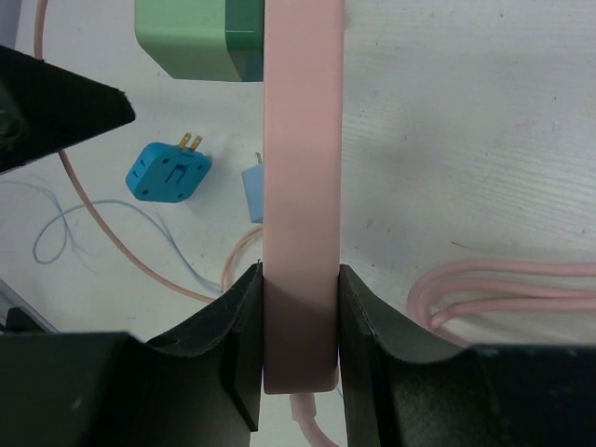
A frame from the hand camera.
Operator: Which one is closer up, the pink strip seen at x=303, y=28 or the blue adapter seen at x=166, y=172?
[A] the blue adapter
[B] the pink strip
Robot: [B] the pink strip
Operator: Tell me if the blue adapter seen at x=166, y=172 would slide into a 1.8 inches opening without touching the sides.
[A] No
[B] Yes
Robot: [A] No
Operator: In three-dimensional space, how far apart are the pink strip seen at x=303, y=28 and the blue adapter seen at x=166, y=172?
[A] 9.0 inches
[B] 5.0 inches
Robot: [A] 9.0 inches
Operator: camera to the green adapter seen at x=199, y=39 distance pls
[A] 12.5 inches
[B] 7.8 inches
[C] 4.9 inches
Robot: [C] 4.9 inches
